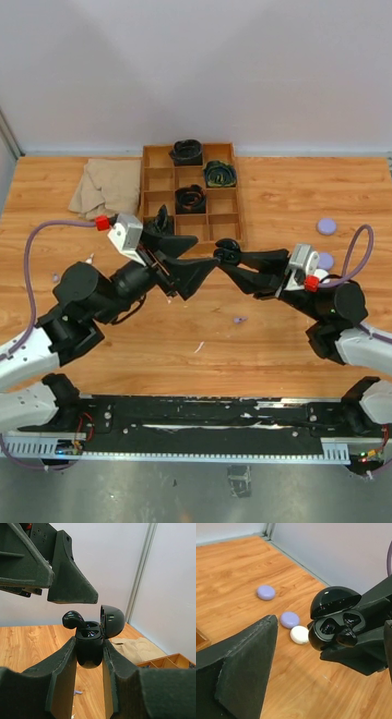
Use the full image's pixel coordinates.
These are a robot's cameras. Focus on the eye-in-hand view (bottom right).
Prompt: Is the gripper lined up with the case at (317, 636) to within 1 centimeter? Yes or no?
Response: no

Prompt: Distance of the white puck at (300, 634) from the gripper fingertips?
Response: 42.4 centimeters

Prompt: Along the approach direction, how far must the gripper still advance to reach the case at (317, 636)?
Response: 0.7 centimeters

